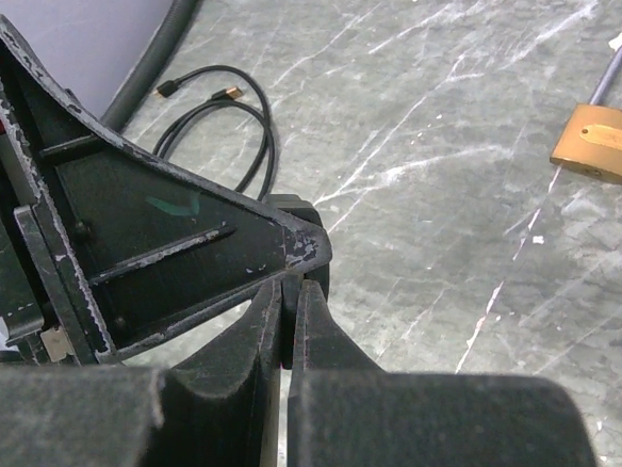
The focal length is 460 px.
Operator: Where along the depth axis is point (456, 140), counting from the camera in m?
Robot: approximately 0.37 m
Operator: i need the depth for point (331, 49)
Give it in m.
Robot: approximately 0.45 m
Operator: Looking at this photo, what's the depth of point (606, 216) in m?
Robot: approximately 0.30 m
Operator: Which one is less deep in the scene, point (213, 354) or point (435, 364)?
Robot: point (213, 354)
Operator: is the camera less than 0.72 m away from point (620, 73)
Reply YES or NO.
Robot: YES
Operator: What's the distance to point (43, 207) from the camera position in m?
Robot: approximately 0.12 m
Operator: Could you work out the distance between point (213, 354) and point (435, 364) in m?
Robot: approximately 0.26 m
